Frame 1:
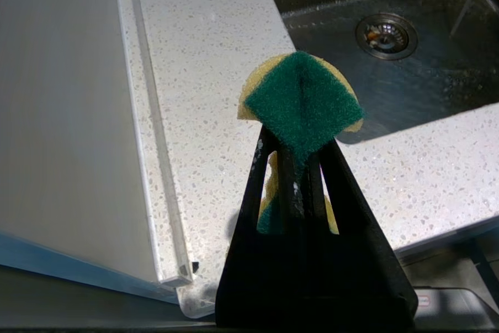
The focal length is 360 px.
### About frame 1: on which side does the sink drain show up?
Right

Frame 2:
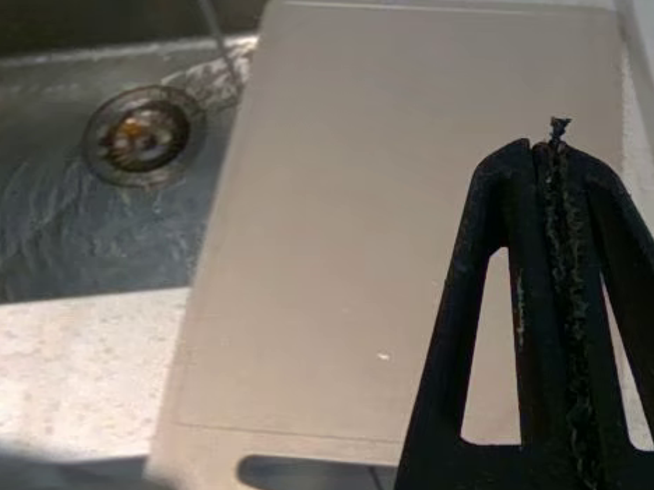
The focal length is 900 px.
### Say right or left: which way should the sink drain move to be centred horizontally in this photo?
Right

